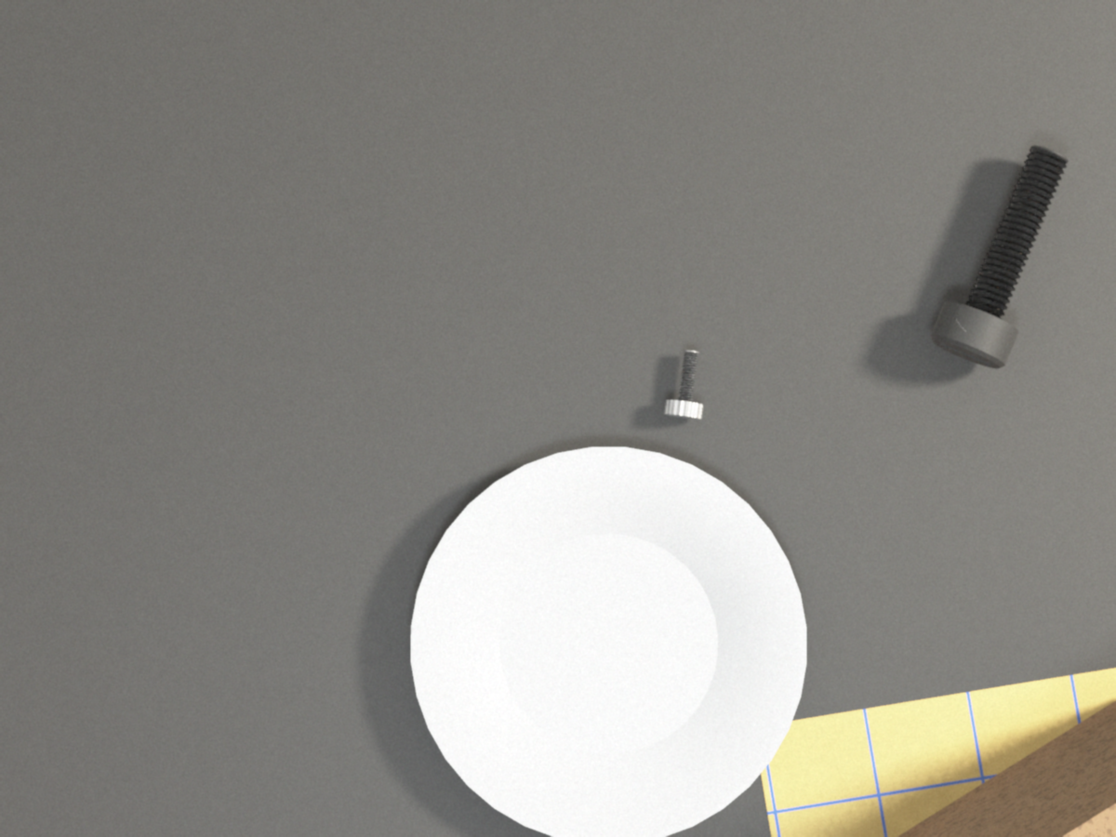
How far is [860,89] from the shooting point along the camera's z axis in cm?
95.8

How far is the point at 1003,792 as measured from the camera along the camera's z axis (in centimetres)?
89.8

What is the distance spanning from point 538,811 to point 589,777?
2.4 cm

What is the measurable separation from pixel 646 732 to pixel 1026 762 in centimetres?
14.4

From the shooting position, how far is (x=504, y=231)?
956 mm

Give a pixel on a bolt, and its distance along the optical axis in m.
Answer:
[1002,268], 0.931 m

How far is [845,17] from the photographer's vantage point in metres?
0.96

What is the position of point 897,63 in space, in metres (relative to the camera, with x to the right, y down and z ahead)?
(0.132, -0.138, 0.958)

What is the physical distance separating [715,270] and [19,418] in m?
0.28

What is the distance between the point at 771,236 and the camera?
95.5cm

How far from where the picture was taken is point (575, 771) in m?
0.94

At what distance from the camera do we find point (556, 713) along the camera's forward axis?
3.088 ft

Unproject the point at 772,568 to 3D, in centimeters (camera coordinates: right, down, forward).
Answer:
(8.1, 5.7, 93.2)

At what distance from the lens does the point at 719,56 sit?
0.96 metres

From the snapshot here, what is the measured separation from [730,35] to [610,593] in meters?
0.22
